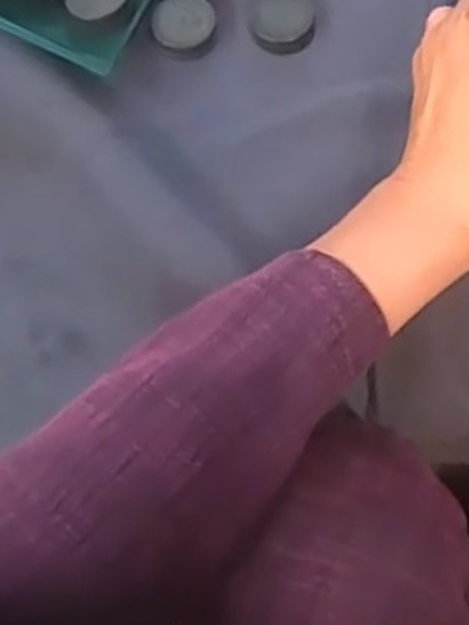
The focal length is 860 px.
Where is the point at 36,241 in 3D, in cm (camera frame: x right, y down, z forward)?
(-9.5, -3.5, 42.3)

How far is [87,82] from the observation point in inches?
16.90

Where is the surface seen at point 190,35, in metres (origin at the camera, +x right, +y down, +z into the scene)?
(-0.023, -0.143, 0.435)

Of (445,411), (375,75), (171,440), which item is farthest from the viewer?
(375,75)

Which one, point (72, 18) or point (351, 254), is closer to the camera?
point (351, 254)

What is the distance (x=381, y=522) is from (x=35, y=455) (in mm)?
122

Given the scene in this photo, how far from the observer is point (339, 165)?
1.352 feet

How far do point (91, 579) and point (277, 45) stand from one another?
0.895ft

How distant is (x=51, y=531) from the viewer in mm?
282

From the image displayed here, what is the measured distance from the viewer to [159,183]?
413 mm

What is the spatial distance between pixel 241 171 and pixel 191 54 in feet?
0.247

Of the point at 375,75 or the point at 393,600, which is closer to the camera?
the point at 393,600

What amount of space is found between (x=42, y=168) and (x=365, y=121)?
0.160 m

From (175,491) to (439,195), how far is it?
0.140m

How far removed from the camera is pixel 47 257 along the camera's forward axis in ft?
1.380

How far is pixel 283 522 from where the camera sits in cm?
32.2

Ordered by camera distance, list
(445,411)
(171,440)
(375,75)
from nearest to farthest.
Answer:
(171,440) < (445,411) < (375,75)

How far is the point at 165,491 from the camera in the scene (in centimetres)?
29.3

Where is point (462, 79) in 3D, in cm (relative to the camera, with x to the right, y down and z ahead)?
(8.5, -8.7, 30.9)

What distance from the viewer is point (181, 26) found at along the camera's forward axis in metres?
0.432

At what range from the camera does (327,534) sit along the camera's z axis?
31.4 centimetres

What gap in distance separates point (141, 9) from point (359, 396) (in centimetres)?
22.4
